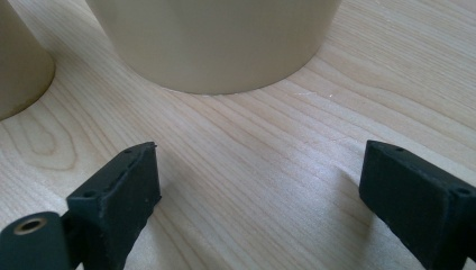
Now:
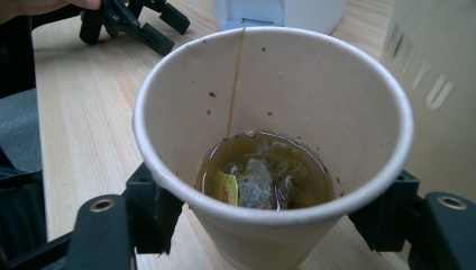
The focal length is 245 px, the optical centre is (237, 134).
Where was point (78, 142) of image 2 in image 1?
out of view
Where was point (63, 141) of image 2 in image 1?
out of view
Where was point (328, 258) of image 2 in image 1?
[64, 92]
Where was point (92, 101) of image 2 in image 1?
out of view
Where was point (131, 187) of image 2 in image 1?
on the gripper
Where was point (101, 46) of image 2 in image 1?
out of view
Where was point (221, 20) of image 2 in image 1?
out of view
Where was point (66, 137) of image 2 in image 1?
out of view
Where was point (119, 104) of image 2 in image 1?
out of view
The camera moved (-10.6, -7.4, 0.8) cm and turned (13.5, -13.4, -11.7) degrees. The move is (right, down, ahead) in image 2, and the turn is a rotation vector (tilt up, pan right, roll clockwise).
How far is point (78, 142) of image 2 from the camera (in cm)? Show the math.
In image 1: out of view, so can't triangulate
Depth by eye ≈ 21.6 cm
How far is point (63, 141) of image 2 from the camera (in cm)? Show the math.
In image 1: out of view, so can't triangulate
Depth by eye ≈ 21.8 cm
